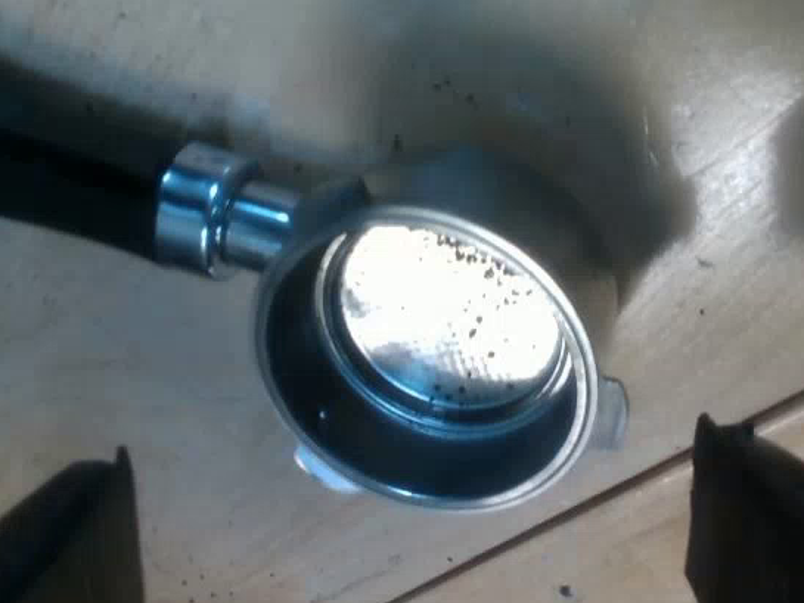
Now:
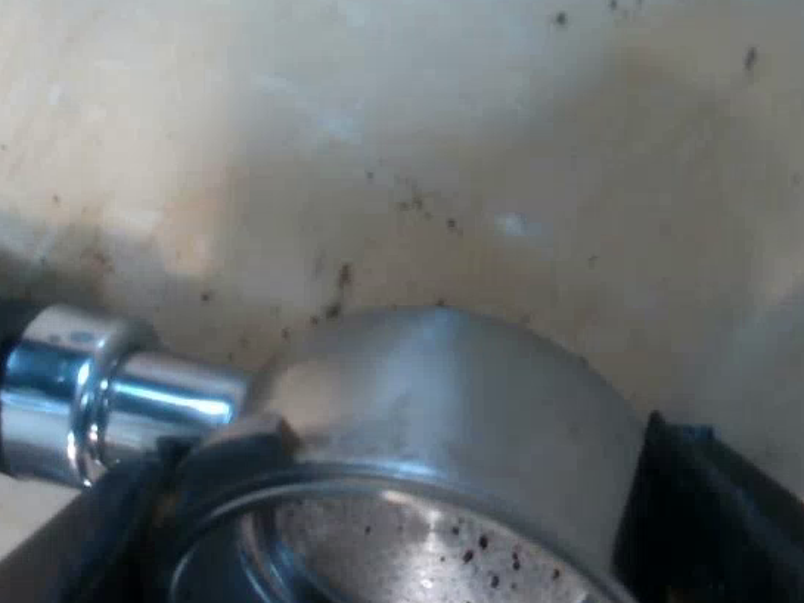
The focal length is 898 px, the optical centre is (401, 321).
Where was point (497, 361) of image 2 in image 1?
[498, 189]
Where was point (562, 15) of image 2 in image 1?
out of view
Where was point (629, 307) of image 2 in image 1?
[594, 154]
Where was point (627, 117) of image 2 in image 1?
[585, 12]
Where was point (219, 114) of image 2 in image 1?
[310, 24]
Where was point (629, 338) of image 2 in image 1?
[595, 179]
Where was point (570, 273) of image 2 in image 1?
[552, 131]
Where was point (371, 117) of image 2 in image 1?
[414, 21]
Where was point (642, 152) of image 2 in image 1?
[596, 37]
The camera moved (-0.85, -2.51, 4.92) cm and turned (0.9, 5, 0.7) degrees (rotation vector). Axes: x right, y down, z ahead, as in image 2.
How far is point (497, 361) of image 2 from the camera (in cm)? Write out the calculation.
Same point in image 1: (498, 189)
Lens distortion: small
With the camera's turn undone = (498, 189) rotated by (-0.9, -5, -0.7) degrees = (418, 203)
Parallax in y = 203 - 361 = -158 px
Pixels from centre = 203 - 321 = -118 px
Depth = (focal length * move down - pixels from centre * move ahead) / parallax = (898 * (-2.51) - (-118) * 4.92) / (-158) = (-2253.98 - (-580.56)) / (-158) = -1673.42 / (-158) = 10.6 cm
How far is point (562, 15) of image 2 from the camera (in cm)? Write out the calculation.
Same point in image 1: out of view, so can't triangulate
Estimated depth ~ 9.4 cm
